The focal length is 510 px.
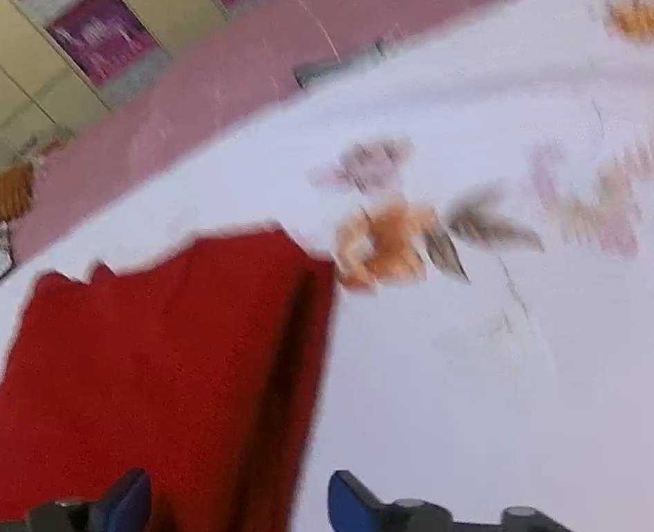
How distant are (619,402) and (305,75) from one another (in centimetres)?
101.6

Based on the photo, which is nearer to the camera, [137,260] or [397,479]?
[397,479]

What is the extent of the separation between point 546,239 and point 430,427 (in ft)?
0.317

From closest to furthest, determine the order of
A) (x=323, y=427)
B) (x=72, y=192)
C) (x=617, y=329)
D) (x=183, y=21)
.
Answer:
(x=617, y=329)
(x=323, y=427)
(x=72, y=192)
(x=183, y=21)

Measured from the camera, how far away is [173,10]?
2.264m

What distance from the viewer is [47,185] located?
5.827 ft

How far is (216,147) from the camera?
1.375 feet

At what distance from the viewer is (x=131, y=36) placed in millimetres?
2283

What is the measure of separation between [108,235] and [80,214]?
1063mm

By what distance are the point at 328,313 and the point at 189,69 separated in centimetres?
160.5

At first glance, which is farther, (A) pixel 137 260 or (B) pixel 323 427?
(A) pixel 137 260

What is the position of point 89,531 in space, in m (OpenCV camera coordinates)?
(-0.046, 0.051, 0.083)

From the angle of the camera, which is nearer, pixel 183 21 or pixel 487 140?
pixel 487 140

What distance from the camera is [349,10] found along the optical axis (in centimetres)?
126.9

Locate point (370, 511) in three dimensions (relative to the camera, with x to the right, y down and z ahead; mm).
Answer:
(10, 48, 94)

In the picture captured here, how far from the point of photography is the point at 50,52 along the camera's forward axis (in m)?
2.201

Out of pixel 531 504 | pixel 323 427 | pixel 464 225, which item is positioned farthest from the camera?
pixel 464 225

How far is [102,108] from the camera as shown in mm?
2480

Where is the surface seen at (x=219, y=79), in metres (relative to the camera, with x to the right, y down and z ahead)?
(-0.274, -0.522, 1.334)

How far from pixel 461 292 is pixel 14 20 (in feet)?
8.932

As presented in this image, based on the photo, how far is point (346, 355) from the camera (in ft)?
0.709

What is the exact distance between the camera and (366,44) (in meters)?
1.042
